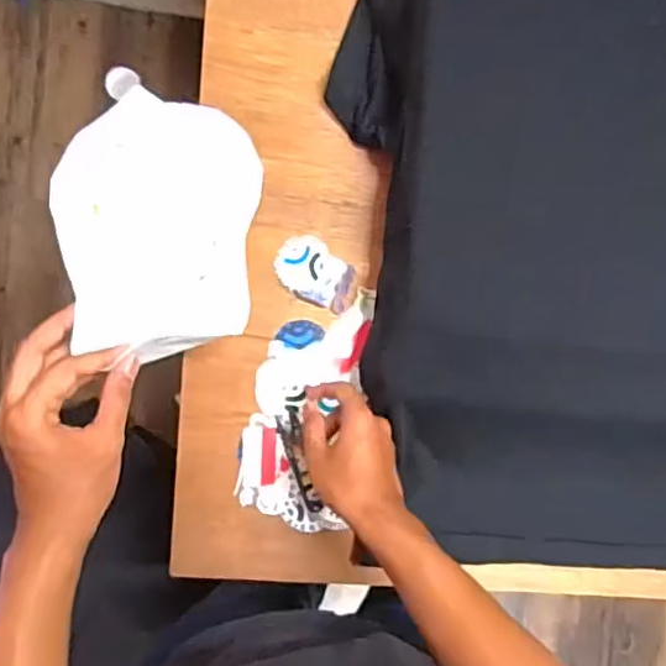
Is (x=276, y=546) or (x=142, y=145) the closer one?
(x=142, y=145)

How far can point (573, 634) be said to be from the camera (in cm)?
143.2

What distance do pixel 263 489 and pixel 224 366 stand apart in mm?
127

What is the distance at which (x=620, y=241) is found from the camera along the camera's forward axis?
63.6 cm

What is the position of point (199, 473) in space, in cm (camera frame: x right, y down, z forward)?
(-13.1, 14.4, 68.4)

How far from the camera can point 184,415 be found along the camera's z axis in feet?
2.233

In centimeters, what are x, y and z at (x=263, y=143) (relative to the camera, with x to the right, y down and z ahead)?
(-6.4, -17.6, 70.9)

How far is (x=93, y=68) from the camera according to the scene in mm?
1522

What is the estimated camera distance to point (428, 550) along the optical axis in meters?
0.486

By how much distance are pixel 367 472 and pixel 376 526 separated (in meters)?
0.051

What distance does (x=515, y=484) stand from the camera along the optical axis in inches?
27.01

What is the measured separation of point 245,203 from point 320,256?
0.152 metres

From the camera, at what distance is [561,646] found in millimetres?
1433

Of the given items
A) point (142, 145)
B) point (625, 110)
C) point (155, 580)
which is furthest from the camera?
point (155, 580)

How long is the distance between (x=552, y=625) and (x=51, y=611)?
4.210ft

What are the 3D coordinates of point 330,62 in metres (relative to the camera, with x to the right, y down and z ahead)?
(0.001, -0.254, 0.716)

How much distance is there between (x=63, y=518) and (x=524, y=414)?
42.8cm

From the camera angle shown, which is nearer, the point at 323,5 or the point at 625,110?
the point at 625,110

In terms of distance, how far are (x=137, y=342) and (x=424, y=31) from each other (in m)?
0.358

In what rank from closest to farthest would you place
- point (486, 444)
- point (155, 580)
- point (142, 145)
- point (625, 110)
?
point (142, 145)
point (625, 110)
point (486, 444)
point (155, 580)

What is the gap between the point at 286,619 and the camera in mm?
541

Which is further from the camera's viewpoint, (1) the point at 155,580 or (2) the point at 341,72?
(1) the point at 155,580

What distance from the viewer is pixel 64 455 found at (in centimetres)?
46.9
